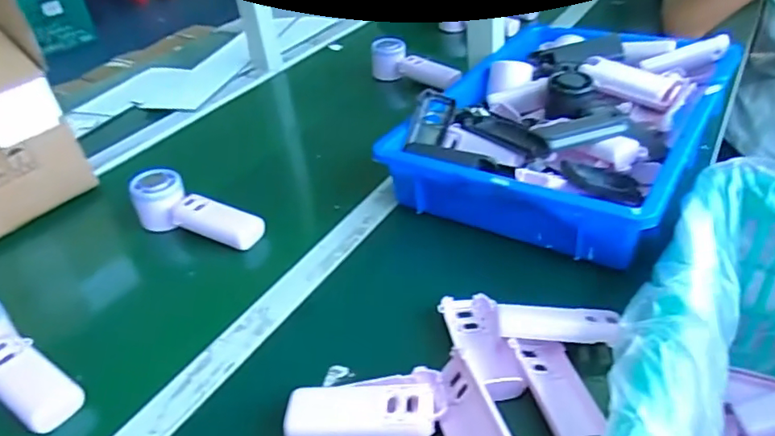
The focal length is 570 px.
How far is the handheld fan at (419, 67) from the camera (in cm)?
95.3
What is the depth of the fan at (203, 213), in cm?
65.0
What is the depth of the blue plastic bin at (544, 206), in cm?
68.0
